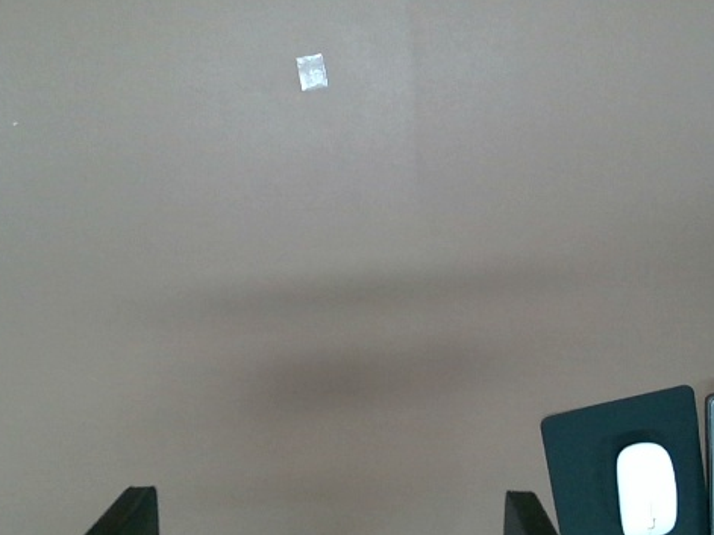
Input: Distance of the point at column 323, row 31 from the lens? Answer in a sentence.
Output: The camera is separated from the point at column 323, row 31 by 53.6 cm.
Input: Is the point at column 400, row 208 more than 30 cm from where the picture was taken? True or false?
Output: true
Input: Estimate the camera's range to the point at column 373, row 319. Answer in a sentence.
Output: From where the picture was taken, the point at column 373, row 319 is about 58.4 cm away.
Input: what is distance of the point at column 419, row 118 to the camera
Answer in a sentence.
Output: Looking through the camera, the point at column 419, row 118 is about 55.0 cm away.
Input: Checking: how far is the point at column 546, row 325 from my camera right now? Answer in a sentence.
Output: Looking through the camera, the point at column 546, row 325 is about 58.4 cm away.
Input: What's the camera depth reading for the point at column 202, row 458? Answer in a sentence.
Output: The camera sees the point at column 202, row 458 at a depth of 61.2 cm.
